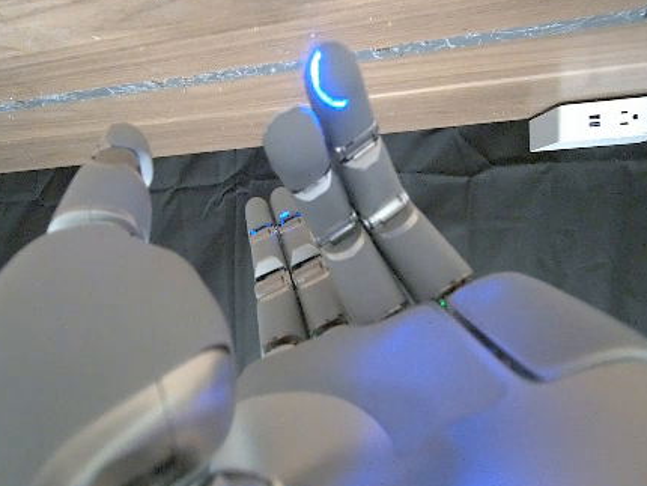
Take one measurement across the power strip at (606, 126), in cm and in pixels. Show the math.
Actual size ≈ 5.1 cm
Endpoints: (604, 101), (609, 144)
Size in the image = √((609 − 604)² + (144 − 101)²) = 43 px
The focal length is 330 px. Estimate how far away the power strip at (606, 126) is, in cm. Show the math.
Distance = focal length × actual size ÷ size in the image = 330 × 5.1 ÷ 43 = 39.1 cm
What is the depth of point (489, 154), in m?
0.532
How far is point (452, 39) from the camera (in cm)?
25.6
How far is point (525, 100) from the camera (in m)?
0.406
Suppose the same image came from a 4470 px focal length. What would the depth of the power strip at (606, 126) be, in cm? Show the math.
Distance = focal length × actual size ÷ size in the image = 4470 × 5.1 ÷ 43 = 530.2 cm
